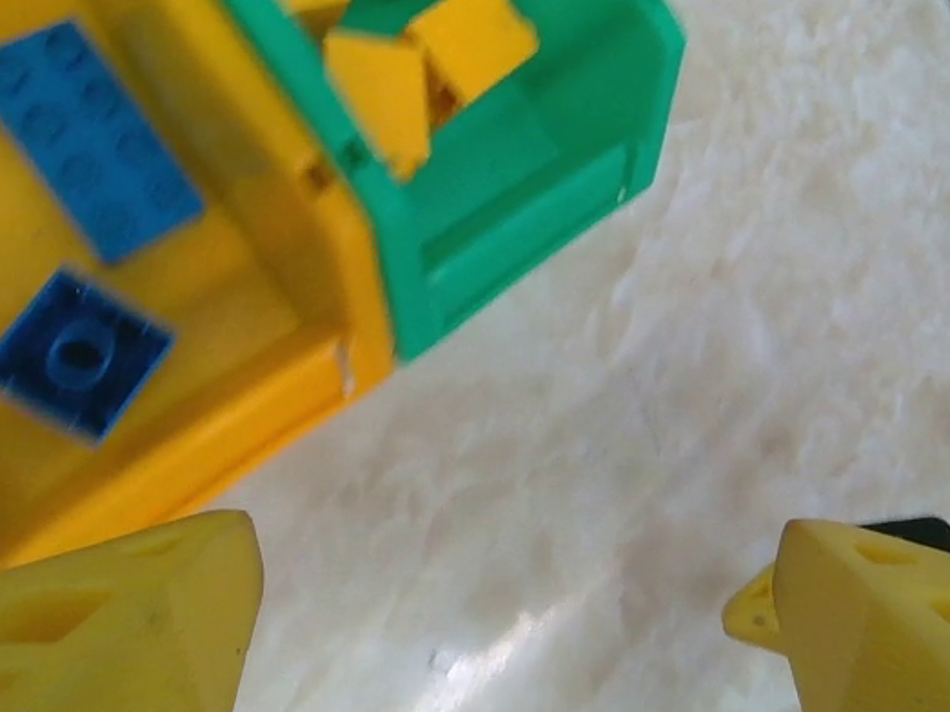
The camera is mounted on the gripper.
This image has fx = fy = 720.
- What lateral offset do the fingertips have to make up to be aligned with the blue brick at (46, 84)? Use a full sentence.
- To be in line with the blue brick at (46, 84), the fingertips should slide 13 cm to the left.
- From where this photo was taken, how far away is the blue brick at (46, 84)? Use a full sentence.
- Measured from the camera, the blue brick at (46, 84) is 19 cm away.
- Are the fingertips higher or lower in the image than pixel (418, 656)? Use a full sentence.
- In the image, the fingertips appear higher than pixel (418, 656).
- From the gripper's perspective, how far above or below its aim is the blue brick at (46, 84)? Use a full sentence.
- In the wrist camera image, the vertical offset of the blue brick at (46, 84) from the gripper's pointing line is 4 cm up.
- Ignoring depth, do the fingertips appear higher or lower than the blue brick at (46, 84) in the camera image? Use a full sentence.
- In the camera image, the fingertips appear lower than the blue brick at (46, 84).
